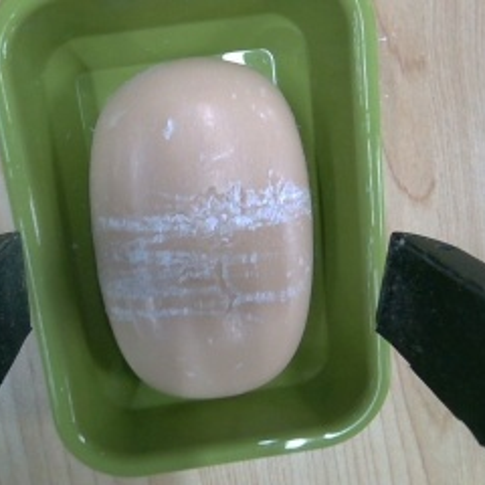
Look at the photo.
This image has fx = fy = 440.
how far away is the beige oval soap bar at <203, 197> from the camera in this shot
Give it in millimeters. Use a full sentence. Relative to the camera, the beige oval soap bar at <203, 197> sits at a depth of 100 millimeters.
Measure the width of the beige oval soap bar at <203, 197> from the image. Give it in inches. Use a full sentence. Edge to edge, the beige oval soap bar at <203, 197> spans 2.1 inches.
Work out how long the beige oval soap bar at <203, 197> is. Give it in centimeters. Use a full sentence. The true length of the beige oval soap bar at <203, 197>, not its pixel size, is 8.6 centimeters.
